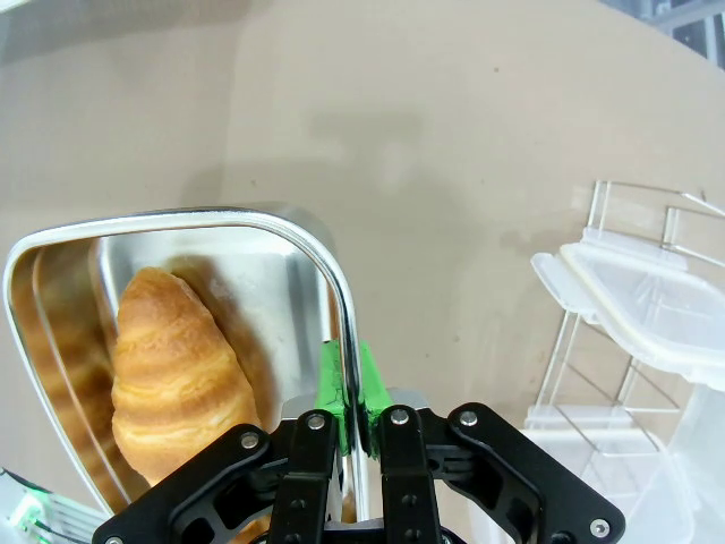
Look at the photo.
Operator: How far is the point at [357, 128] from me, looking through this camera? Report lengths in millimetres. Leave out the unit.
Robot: 281
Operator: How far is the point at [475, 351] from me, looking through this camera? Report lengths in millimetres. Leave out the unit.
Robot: 323
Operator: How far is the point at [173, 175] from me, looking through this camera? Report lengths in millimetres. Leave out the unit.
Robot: 287
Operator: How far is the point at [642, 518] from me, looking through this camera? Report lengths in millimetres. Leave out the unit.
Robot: 232
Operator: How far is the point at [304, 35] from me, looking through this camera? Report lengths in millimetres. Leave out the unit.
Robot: 264
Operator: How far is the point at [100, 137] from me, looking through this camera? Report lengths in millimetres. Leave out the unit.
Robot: 278
